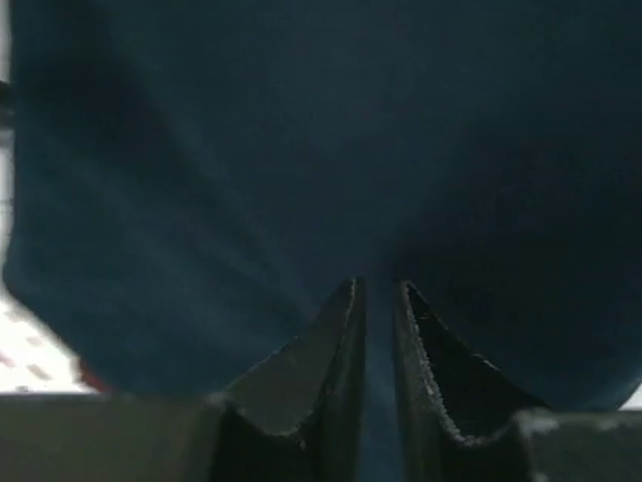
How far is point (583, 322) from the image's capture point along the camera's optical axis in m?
0.15

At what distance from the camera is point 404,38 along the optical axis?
0.489 feet

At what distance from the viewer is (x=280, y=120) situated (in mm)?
182

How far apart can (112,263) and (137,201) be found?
0.04 meters

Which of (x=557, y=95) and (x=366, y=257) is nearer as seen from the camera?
(x=557, y=95)

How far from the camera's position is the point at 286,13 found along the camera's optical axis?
166 mm

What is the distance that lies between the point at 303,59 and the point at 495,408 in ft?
0.40

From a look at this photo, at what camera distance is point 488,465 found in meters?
0.04

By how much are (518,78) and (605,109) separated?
0.82 inches

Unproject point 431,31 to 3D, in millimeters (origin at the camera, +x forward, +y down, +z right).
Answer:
(144, -51, 27)

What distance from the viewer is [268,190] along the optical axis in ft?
0.64

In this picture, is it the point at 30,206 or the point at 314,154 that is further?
the point at 30,206

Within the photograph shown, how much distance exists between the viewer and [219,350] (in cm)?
24.4

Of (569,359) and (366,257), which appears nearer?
(569,359)

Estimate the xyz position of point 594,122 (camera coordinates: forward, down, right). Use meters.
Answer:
(0.131, -0.027, 0.061)

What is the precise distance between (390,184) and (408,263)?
0.93 inches

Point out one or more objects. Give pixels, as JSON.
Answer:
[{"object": "navy cloth", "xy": [376, 297]}]

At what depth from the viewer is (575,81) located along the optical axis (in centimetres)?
12.9
